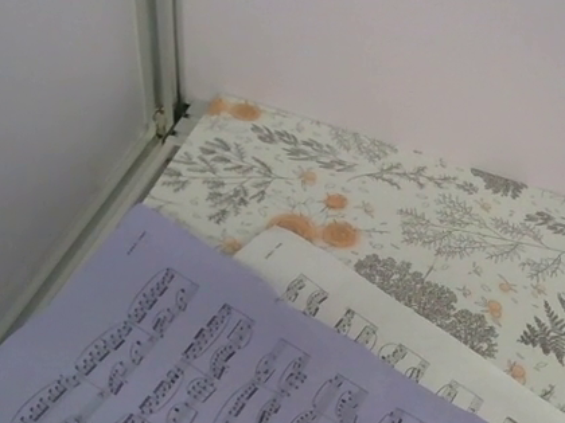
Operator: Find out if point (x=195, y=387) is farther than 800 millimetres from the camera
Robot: nope
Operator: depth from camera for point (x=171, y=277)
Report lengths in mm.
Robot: Around 447 millimetres.
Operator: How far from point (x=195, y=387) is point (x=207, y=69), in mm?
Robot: 328 millimetres or so.
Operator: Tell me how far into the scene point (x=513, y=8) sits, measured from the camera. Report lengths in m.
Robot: The depth is 0.46 metres.
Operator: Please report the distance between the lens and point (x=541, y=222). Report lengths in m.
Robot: 0.53 metres, roughly.
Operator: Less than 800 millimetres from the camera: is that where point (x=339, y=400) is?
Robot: yep
